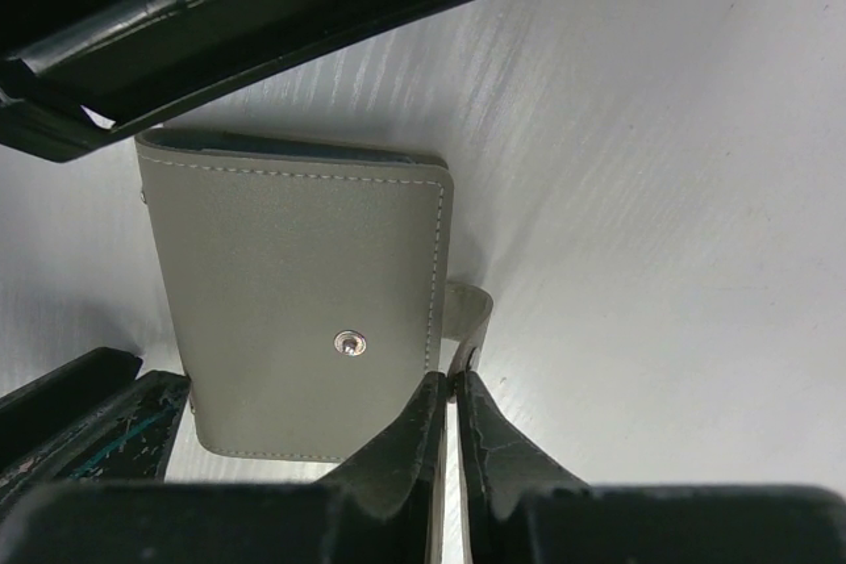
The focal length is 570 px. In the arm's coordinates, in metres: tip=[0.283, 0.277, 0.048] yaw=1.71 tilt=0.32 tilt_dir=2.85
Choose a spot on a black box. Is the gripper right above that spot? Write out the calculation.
Black box: at (163, 53)
Where the gripper would land: (443, 345)
Error right in the image ~ -0.050 m
Error up in the image ~ 0.081 m
Image right, in the arm's axes = (cos(yaw), sin(yaw)) = (cos(1.71), sin(1.71)) = (-0.139, 0.990)
Image up, in the arm's axes = (-sin(yaw), cos(yaw)) = (-0.990, -0.139)
Move = error right * image right + error up * image up = -0.050 * (-0.139, 0.990) + 0.081 * (-0.990, -0.139) = (-0.073, -0.061) m
Goal = tip + move = (0.283, 0.277) + (-0.073, -0.061) = (0.210, 0.216) m
Length of the move = sqrt((-0.073)**2 + (-0.061)**2) = 0.095 m
Lined up (within 0.02 m)? 0.095 >= 0.02, so no
